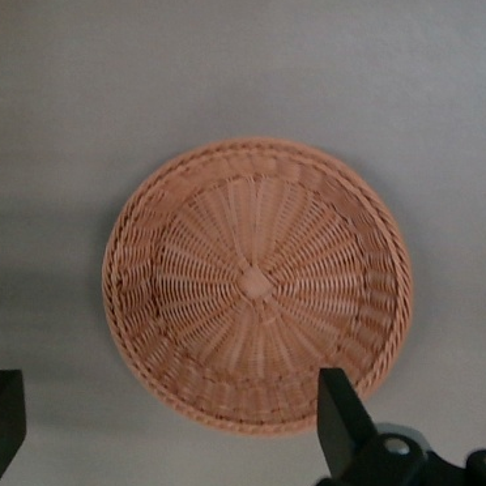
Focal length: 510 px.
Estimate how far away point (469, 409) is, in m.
0.530
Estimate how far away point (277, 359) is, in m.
0.526
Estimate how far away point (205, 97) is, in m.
0.505
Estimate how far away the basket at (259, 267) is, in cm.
48.0
